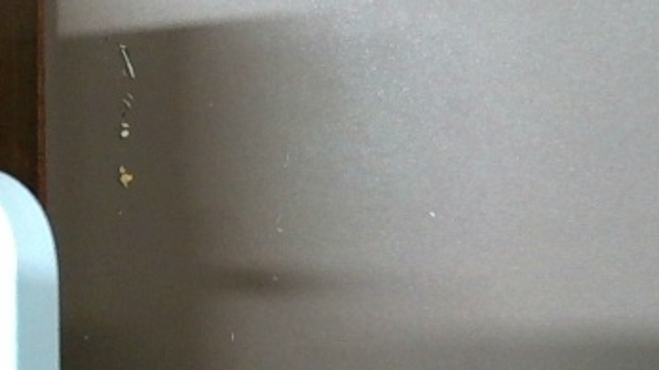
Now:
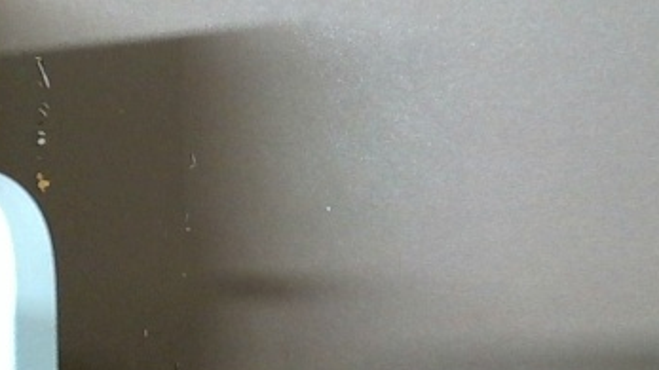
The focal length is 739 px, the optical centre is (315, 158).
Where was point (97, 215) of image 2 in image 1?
[183, 212]
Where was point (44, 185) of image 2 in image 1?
[127, 179]
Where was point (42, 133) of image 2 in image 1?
[126, 125]
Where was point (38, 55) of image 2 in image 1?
[123, 43]
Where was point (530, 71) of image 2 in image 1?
[658, 75]
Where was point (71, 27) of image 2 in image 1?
[158, 14]
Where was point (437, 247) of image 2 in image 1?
[551, 258]
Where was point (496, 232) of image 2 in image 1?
[615, 244]
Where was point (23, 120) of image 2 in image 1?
[106, 111]
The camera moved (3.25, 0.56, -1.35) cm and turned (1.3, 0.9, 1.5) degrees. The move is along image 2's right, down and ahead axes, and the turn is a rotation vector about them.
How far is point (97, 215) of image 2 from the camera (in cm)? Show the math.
Same point in image 1: (183, 212)
Lens distortion: small
With the camera's turn undone = (183, 212) rotated by (-1.3, -0.9, -1.5) degrees = (172, 233)
Disparity in x = 172 − 97 = 75 px
Pixels from centre = 172 − 315 = -143 px
Depth = (focal length × move right − pixels from centre × move ahead) / disparity = (739 × 3.25 − (-143) × (-1.35)) / 75 = (2401.75 − 193.05) / 75 = 2208.7 / 75 = 29.4 cm
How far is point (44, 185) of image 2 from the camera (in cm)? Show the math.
Same point in image 1: (127, 179)
Lens distortion: small
With the camera's turn undone = (127, 179) rotated by (-1.3, -0.9, -1.5) degrees = (115, 201)
Disparity in x = 115 − 44 = 71 px
Pixels from centre = 115 − 315 = -200 px
Depth = (focal length × move right − pixels from centre × move ahead) / disparity = (739 × 3.25 − (-200) × (-1.35)) / 71 = (2401.75 − 270) / 71 = 2131.75 / 71 = 30.0 cm
